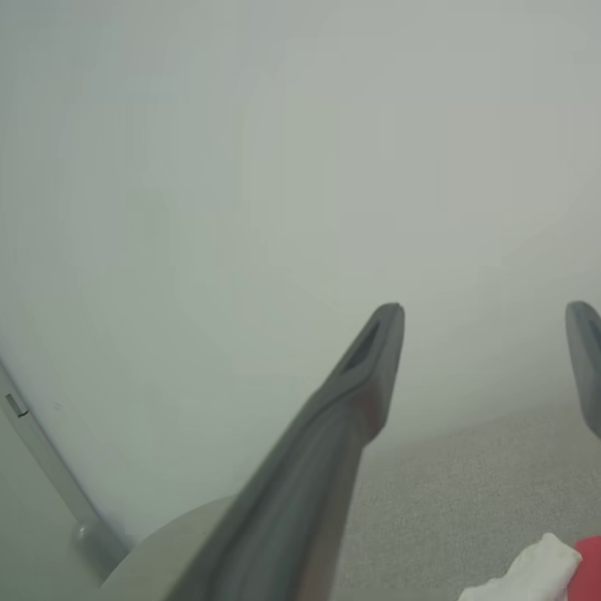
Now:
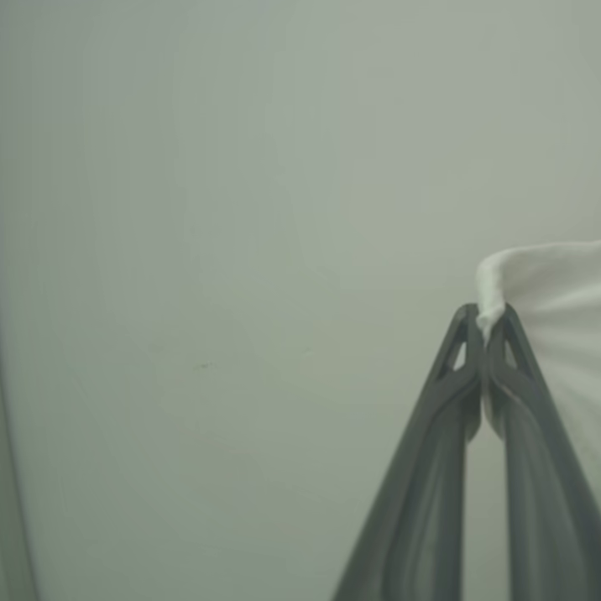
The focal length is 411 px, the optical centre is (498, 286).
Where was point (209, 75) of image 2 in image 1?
out of view
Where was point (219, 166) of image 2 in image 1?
out of view
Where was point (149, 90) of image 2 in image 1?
out of view
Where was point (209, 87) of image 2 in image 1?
out of view
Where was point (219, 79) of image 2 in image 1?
out of view
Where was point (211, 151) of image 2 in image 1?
out of view
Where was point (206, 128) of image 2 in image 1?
out of view
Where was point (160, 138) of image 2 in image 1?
out of view
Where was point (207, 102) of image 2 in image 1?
out of view
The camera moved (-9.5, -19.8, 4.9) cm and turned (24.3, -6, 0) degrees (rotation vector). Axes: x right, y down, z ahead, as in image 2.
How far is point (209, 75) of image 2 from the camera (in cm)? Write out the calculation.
Same point in image 1: out of view, so can't triangulate
Estimated depth ≈ 44.1 cm
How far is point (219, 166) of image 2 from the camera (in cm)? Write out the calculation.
Same point in image 1: out of view, so can't triangulate
Estimated depth ≈ 44.0 cm
